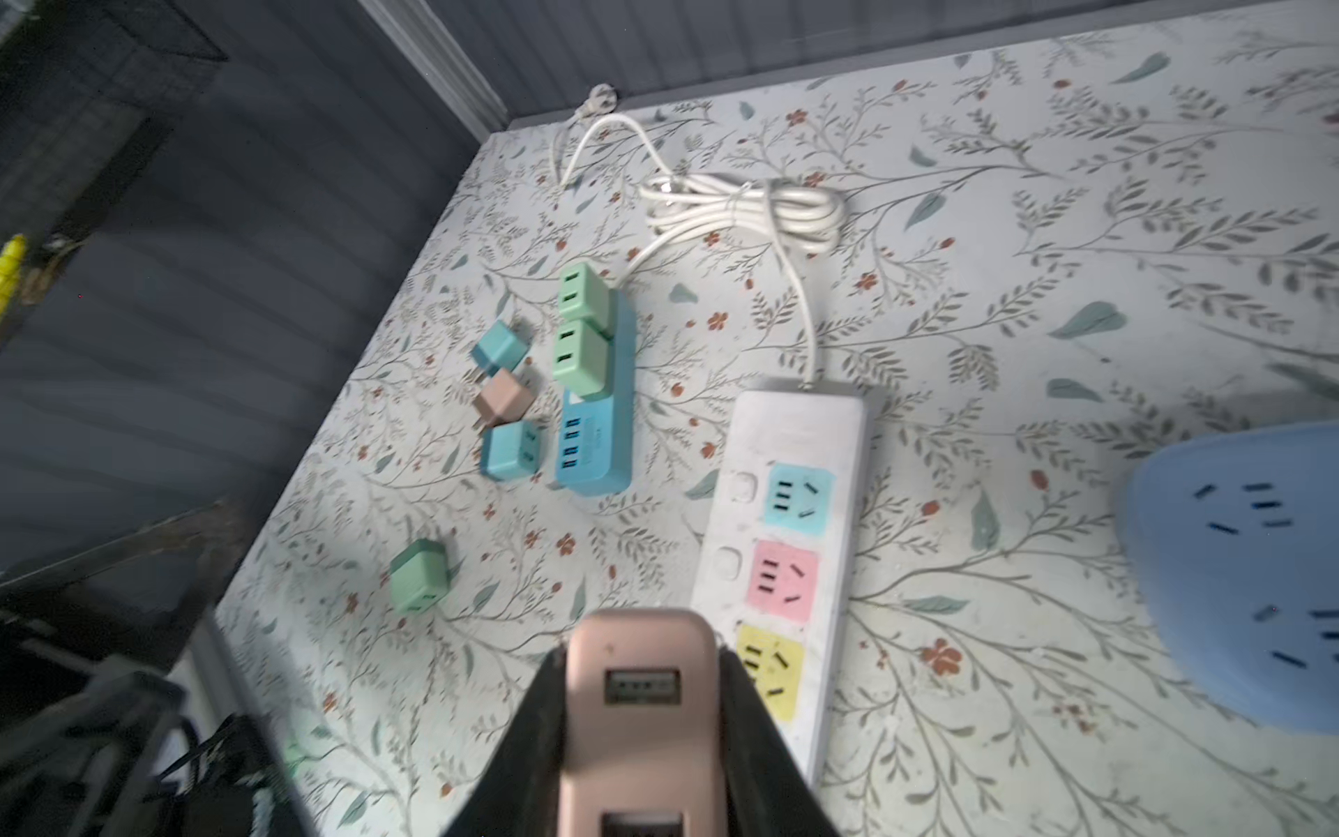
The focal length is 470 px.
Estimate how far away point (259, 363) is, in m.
0.587
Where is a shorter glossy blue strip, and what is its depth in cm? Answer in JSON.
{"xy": [593, 441], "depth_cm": 34.5}
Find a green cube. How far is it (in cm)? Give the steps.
Pixel: (417, 576)
Opposite edges: (389, 581), (449, 570)
Size in pixels = √((449 - 389)² + (581 - 570)²) = 61 px
Real size ≈ 5.0 cm
Distance from the camera = focal length · real size / size in pixels = 470 · 5.0 / 61 = 38.5 cm
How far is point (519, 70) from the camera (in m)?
0.641
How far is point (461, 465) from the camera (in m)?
0.455
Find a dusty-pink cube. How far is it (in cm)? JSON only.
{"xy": [503, 396], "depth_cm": 42.3}
